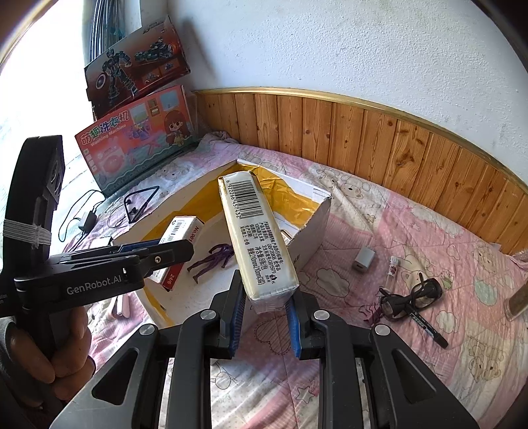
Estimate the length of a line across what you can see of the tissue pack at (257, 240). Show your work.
True span ≈ 2.4 cm
Opposite edges: (233, 247), (280, 234)
Span in the image = sqrt((280 - 233)^2 + (247 - 234)^2) = 49 px
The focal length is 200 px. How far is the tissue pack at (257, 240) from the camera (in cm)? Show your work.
Depth = focal length * true span / span in the image = 200 * 2.4 / 49 = 9.8 cm
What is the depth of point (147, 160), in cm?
70.2
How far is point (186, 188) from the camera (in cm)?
35.8
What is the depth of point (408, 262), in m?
0.332
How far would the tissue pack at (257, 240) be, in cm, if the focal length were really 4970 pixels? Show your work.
Depth = focal length * true span / span in the image = 4970 * 2.4 / 49 = 243.4 cm
